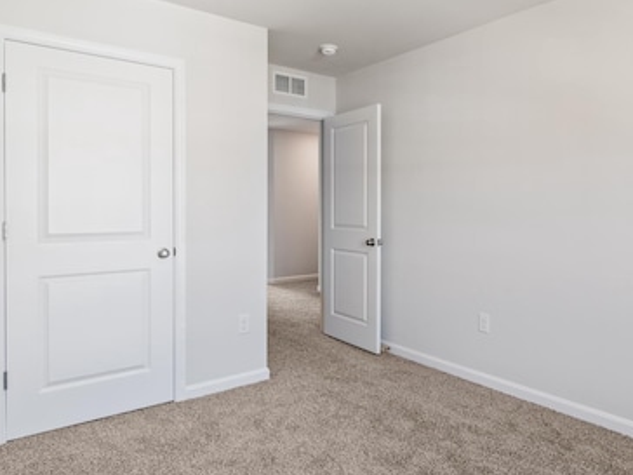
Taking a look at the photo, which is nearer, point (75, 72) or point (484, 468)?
point (484, 468)

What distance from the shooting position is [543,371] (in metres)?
2.86

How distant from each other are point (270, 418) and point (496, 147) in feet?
7.09

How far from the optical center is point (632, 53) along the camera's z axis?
231 centimetres

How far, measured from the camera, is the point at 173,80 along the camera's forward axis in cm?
310

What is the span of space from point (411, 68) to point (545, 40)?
1.19 meters

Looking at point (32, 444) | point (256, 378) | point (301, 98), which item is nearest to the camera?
point (32, 444)

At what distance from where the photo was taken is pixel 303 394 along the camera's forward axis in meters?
3.22

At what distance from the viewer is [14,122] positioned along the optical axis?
2.71 meters

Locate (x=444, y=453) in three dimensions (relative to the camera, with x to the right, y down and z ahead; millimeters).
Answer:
(631, 1042, 2367)

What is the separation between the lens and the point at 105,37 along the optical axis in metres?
2.91

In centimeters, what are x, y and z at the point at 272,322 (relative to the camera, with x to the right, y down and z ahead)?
(-41, 87, 523)

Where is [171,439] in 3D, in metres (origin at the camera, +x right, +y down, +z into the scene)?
(-0.71, 1.02, 2.71)

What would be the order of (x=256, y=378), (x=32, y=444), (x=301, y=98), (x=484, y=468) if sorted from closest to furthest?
(x=484, y=468)
(x=32, y=444)
(x=256, y=378)
(x=301, y=98)

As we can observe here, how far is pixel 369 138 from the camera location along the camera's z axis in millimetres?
3931

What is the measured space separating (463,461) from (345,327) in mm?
2148

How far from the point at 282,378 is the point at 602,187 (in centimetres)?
241

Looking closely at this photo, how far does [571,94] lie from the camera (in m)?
2.62

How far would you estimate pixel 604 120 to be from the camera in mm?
2460

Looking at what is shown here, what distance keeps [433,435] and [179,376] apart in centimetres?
159

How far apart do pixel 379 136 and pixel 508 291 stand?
1.58 meters

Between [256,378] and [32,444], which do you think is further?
[256,378]

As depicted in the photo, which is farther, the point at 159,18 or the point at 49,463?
the point at 159,18
